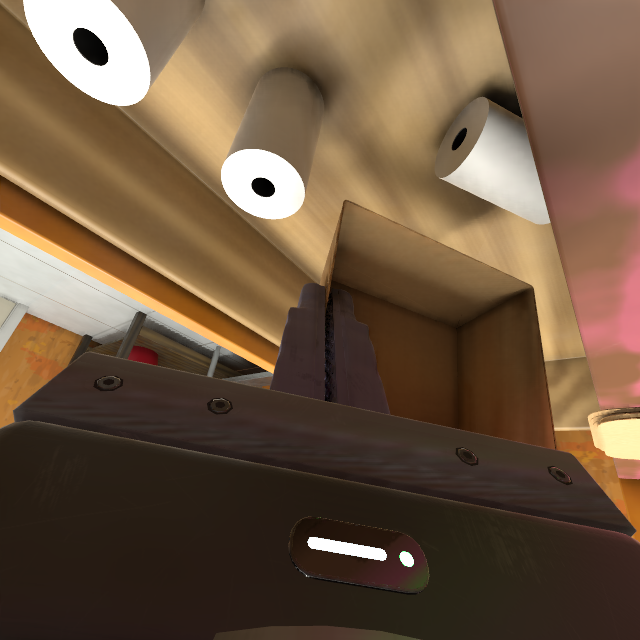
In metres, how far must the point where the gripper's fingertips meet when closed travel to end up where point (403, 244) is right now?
0.063

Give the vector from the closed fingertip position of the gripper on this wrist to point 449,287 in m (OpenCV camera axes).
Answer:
(0.083, -0.015, 0.044)

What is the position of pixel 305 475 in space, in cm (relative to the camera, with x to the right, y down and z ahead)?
(-0.2, 2.5, 5.7)

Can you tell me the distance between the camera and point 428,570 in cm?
4.7

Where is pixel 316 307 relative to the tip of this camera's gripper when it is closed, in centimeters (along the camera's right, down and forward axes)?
(-0.3, 0.1, -3.5)

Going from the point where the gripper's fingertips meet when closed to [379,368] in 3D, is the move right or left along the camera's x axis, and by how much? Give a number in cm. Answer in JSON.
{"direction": "right", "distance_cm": 3.6}

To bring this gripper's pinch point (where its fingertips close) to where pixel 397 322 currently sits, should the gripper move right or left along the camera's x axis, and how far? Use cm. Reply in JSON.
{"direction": "right", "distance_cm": 5.1}

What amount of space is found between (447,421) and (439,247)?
0.110m

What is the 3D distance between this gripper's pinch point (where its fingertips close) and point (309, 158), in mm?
82

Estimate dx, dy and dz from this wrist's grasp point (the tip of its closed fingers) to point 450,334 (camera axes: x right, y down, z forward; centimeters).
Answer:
(9.3, 1.7, 7.0)

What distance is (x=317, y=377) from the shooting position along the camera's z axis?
10.4 cm

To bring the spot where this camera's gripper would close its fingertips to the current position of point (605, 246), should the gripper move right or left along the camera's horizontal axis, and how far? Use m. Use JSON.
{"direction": "right", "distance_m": 0.089}

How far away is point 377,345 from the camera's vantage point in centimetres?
22.6

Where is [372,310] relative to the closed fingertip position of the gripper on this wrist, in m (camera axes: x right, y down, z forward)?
(0.034, 0.000, 0.049)

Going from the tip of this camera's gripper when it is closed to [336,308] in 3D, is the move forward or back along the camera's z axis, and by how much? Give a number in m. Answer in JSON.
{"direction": "back", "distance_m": 0.029}

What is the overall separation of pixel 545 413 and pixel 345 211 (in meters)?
0.153

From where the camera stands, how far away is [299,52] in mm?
198

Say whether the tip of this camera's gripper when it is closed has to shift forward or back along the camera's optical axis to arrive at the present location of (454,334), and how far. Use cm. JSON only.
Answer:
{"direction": "forward", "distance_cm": 7.1}

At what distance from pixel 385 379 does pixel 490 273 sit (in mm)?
92

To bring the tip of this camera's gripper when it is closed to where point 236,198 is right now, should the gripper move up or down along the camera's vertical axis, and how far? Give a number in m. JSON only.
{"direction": "up", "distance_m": 0.061}
